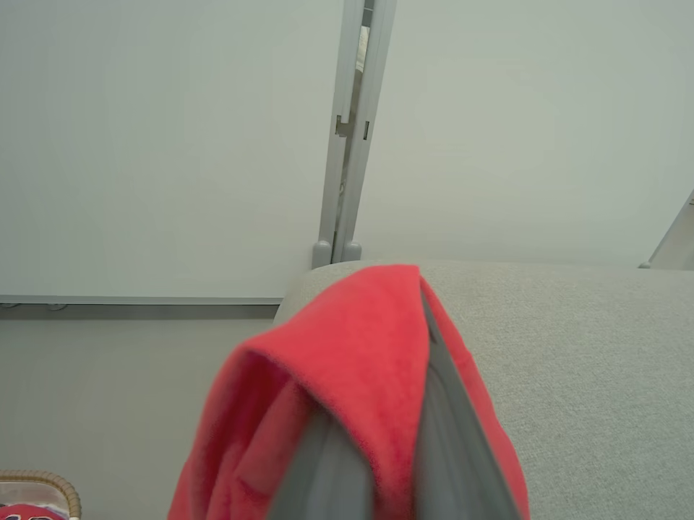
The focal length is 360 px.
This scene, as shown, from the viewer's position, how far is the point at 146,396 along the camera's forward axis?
26.45 inches

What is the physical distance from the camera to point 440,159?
739 mm

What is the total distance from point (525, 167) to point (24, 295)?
3.612 feet

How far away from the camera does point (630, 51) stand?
2.190 feet

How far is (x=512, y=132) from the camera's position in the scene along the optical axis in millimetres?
728

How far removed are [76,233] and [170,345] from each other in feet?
0.916

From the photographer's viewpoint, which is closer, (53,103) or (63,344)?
(53,103)

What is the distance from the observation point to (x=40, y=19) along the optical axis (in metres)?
0.530

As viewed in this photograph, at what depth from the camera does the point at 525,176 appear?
30.99 inches

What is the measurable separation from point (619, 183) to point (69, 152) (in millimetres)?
1187

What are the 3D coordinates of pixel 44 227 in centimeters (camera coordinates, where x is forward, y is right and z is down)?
(68.9, -55.7, -6.1)

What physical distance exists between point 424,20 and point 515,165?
1.189ft

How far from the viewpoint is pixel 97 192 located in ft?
2.207

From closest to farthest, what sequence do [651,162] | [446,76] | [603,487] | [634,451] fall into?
[603,487] → [634,451] → [446,76] → [651,162]

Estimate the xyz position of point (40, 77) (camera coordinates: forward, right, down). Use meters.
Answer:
(0.569, -0.476, -0.284)

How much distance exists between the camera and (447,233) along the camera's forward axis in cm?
83.8

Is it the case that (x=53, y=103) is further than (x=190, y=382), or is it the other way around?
(x=190, y=382)

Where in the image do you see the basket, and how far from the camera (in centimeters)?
(12, 477), 40.9 centimeters
